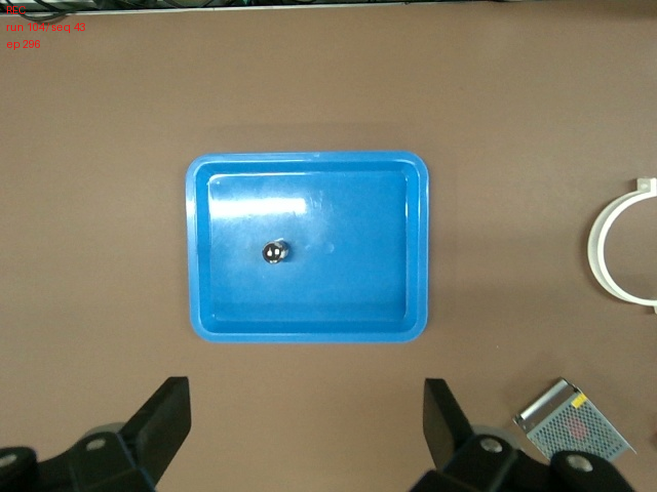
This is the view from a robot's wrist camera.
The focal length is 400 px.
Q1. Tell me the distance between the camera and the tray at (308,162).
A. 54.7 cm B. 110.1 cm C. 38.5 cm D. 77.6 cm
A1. A

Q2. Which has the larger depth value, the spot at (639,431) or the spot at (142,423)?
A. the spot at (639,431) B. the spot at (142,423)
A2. A

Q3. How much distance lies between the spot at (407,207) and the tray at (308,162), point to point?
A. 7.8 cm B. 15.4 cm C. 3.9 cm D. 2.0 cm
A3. B

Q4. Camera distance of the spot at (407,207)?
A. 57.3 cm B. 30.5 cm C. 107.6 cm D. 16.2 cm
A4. A

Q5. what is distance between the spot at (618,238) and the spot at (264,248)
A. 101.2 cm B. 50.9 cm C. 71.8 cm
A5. B

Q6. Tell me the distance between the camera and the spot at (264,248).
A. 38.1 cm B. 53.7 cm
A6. B

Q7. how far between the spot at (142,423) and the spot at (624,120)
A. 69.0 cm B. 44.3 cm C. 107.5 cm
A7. A

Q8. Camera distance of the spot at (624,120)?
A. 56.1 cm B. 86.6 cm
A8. A

